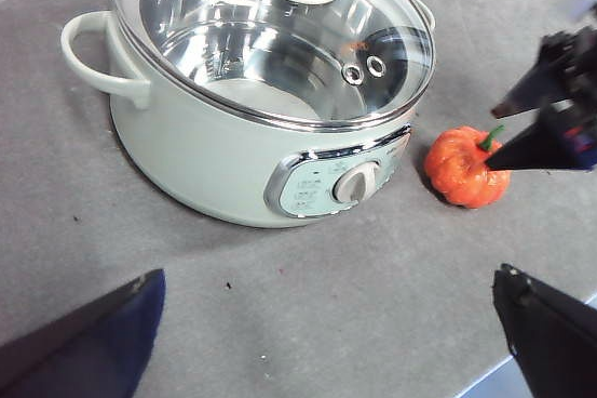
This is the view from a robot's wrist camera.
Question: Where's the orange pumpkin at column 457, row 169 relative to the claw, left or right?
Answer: right

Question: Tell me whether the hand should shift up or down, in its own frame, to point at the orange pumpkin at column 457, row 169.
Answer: down

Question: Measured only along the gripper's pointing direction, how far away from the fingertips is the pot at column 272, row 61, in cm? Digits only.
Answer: 38

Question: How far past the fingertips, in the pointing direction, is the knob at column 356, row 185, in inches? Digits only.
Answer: 8

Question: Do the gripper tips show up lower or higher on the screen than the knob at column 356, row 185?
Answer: Lower

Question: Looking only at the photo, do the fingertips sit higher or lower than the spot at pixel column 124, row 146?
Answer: Lower

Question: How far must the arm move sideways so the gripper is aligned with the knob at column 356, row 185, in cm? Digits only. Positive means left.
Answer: -2

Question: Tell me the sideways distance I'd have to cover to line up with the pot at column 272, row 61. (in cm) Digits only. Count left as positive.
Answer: 6

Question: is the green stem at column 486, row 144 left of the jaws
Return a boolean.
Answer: False

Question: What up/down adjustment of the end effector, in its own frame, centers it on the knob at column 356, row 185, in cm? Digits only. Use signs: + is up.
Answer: -5

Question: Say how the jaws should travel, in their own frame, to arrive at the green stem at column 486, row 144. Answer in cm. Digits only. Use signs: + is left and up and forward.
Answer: (-15, -6, 35)

